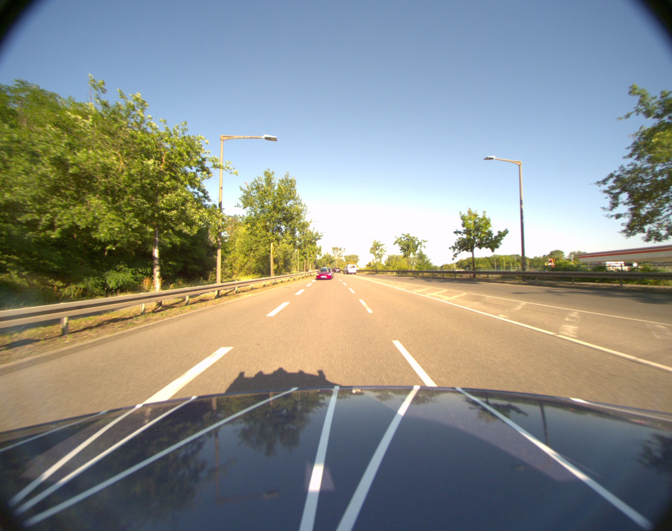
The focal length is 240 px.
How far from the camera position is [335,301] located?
11164 mm

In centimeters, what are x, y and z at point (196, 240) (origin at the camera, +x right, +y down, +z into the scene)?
(-1282, -247, 2151)

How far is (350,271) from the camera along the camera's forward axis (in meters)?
45.7

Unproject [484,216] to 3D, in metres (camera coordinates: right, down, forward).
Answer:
(13.12, -4.64, 21.02)

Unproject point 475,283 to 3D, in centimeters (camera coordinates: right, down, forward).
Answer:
(1091, 119, 1857)

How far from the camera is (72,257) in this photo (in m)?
11.3

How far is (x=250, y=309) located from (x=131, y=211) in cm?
507

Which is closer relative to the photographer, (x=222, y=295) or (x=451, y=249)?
(x=222, y=295)

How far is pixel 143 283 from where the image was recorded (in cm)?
1404

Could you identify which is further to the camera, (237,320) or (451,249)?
(451,249)

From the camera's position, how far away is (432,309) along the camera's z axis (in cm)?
881

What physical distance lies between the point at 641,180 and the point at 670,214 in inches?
95.1

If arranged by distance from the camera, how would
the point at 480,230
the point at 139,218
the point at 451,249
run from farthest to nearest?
the point at 451,249 > the point at 480,230 > the point at 139,218

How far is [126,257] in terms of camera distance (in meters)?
13.4

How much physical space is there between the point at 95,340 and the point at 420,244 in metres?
32.8

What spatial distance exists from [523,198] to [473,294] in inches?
374

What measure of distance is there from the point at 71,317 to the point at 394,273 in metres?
35.5

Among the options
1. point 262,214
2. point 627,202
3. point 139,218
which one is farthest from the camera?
point 262,214

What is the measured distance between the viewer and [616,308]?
7.86 metres

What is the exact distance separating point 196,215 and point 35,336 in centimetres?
573

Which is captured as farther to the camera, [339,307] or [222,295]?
[222,295]

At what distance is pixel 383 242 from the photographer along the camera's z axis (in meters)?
44.3

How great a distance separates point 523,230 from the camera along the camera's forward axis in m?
16.2
